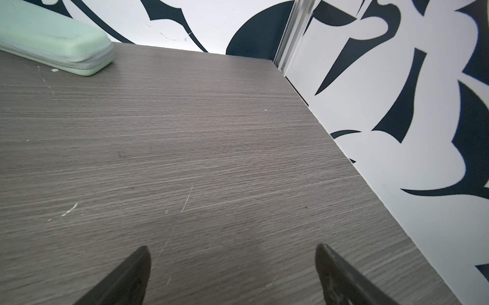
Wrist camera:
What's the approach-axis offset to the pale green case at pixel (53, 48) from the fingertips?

18.7 centimetres.

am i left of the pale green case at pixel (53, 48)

No.

